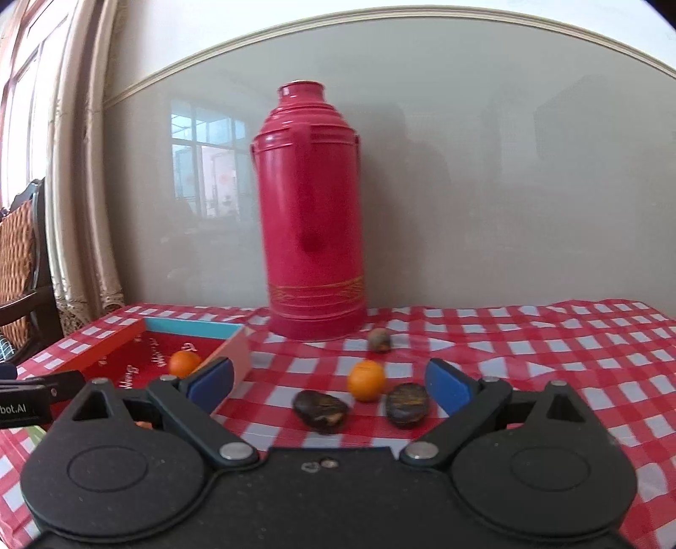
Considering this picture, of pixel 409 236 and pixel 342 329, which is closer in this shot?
pixel 342 329

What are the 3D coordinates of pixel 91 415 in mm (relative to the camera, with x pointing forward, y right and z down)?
(66, -69, 38)

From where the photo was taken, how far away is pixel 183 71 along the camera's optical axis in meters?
0.523

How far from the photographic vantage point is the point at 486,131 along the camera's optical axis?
43.1 cm

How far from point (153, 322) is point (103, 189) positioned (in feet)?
1.525

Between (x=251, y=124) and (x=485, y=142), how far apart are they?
0.420 metres

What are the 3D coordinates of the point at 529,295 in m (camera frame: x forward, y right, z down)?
(0.479, 0.355, 0.017)

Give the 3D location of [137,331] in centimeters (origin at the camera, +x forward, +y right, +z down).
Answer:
(36.6, -25.9, 6.1)

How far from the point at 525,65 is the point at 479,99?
13.3 centimetres

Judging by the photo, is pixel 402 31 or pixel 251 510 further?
pixel 402 31

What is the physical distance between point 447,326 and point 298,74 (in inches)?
19.68

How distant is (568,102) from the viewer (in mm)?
366

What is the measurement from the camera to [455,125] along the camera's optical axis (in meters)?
0.443

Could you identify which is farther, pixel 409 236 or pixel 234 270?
pixel 234 270

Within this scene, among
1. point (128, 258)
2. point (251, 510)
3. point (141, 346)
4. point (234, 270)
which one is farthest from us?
point (128, 258)

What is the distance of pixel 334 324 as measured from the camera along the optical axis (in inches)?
16.70

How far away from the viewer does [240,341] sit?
1.082ft

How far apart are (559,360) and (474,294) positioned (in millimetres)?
224

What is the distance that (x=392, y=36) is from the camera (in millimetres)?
418

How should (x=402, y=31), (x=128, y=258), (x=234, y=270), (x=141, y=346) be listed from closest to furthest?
(x=141, y=346) → (x=402, y=31) → (x=234, y=270) → (x=128, y=258)

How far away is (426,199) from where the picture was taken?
48.9cm

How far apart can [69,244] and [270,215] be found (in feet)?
1.822

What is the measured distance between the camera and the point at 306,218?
359mm
